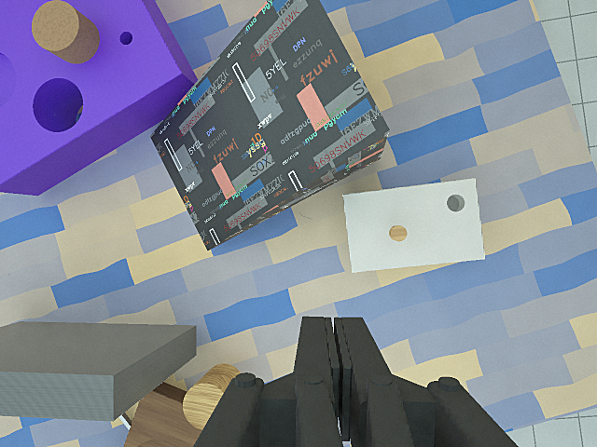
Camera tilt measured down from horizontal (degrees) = 83
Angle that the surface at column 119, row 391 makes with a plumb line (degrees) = 0
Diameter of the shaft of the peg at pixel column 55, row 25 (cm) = 3.0
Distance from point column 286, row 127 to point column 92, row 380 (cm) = 16.0
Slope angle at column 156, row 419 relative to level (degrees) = 0
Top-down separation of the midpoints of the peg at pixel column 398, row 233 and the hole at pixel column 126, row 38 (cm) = 20.5
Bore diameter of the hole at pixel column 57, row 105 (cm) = 3.4
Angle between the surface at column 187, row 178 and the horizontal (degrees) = 35
